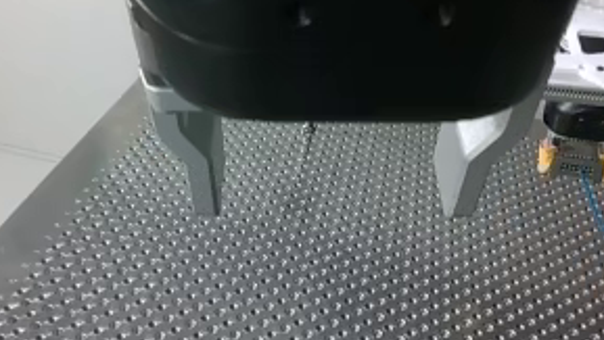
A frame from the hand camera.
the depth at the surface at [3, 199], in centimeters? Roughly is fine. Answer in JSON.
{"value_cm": 170}

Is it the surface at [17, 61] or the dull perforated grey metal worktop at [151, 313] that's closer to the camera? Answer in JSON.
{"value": "dull perforated grey metal worktop at [151, 313]"}

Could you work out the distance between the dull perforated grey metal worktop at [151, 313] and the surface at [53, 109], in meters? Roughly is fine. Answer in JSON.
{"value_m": 1.34}

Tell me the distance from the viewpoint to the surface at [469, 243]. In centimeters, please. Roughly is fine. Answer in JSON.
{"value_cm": 69}

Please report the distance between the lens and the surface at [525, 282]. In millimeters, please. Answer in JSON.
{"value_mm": 650}

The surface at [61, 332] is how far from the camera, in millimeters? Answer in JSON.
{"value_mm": 524}

